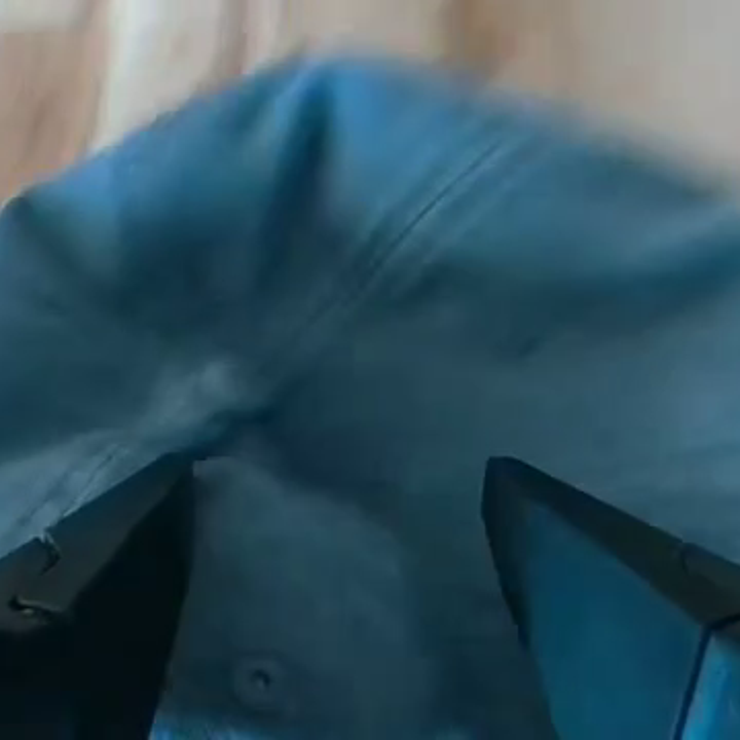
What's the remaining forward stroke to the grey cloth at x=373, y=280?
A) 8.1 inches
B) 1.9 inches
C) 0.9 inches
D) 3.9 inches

B

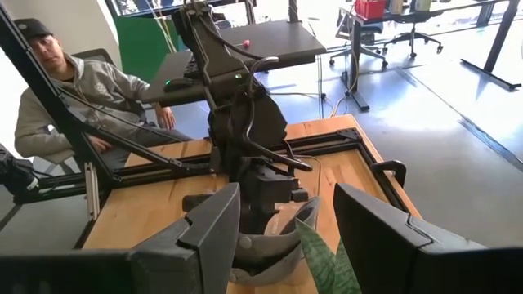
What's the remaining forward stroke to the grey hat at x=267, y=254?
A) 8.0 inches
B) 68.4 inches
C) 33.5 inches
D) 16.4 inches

A

